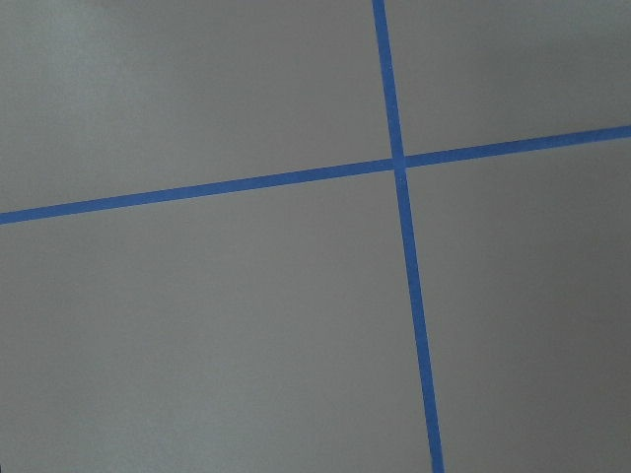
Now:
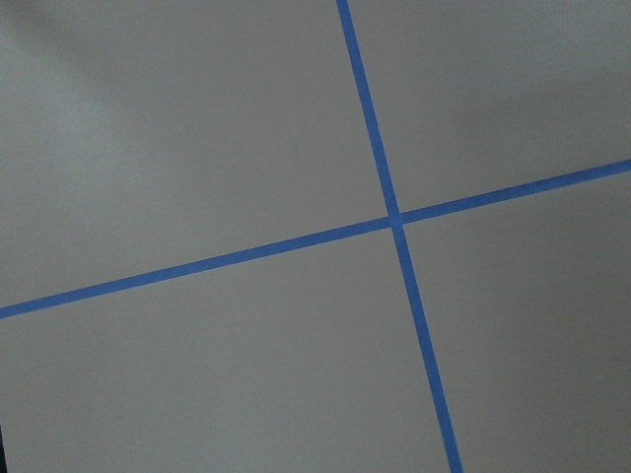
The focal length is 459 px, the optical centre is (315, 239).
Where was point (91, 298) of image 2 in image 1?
[80, 213]
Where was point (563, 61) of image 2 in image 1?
[593, 12]
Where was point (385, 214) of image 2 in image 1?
[389, 156]
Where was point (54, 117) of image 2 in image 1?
[50, 19]
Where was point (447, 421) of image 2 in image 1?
[427, 366]
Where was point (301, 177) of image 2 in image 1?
[306, 109]
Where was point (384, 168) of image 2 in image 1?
[393, 107]
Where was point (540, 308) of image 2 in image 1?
[533, 266]
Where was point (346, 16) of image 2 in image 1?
out of view
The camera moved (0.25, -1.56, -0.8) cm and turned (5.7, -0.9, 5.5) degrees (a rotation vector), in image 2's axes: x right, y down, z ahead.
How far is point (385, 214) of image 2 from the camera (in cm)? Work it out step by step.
Same point in image 1: (389, 156)
Lens distortion: small
Without the rotation = (389, 156) rotated by (-5.7, 0.9, -5.5) degrees = (389, 195)
Disparity in y = 195 - 214 = -19 px
Pixels from centre = 195 - 239 = -44 px
Depth = (focal length * move down - pixels from centre * move ahead) / disparity = (459 * (-1.56) - (-44) * (-0.8)) / (-19) = (-716.04 - 35.2) / (-19) = -751.24 / (-19) = 39.5 cm
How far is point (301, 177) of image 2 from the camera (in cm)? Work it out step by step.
Same point in image 1: (306, 109)
Lens distortion: small
Without the rotation = (306, 109) rotated by (-5.7, 0.9, -5.5) degrees = (303, 158)
Disparity in y = 158 - 177 = -19 px
Pixels from centre = 158 - 239 = -81 px
Depth = (focal length * move down - pixels from centre * move ahead) / disparity = (459 * (-1.56) - (-81) * (-0.8)) / (-19) = (-716.04 - 64.8) / (-19) = -780.84 / (-19) = 41.1 cm
